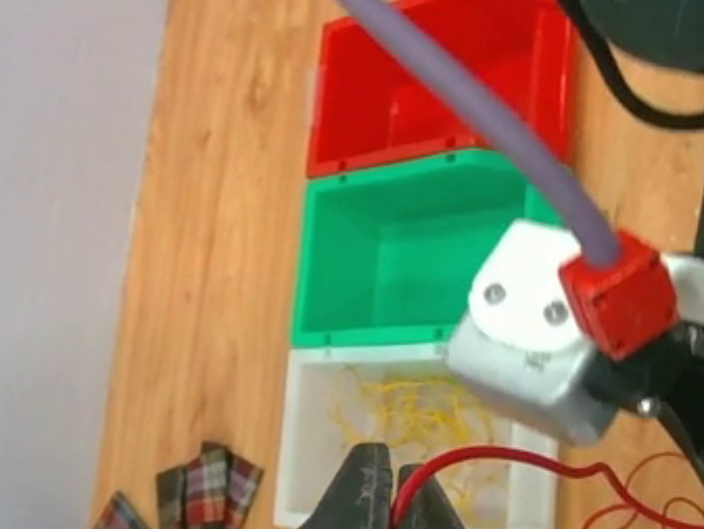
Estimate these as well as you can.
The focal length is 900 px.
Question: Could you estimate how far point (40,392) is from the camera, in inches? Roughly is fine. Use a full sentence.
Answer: Measured from the camera, point (40,392) is 32 in away.

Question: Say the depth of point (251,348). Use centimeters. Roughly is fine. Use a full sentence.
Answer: From the lens, point (251,348) is about 76 cm away.

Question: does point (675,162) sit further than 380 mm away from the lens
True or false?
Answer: True.

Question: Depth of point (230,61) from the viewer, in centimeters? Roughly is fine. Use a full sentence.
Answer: From the viewpoint of this photo, point (230,61) is 87 cm away.

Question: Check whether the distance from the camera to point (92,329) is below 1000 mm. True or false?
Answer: True.

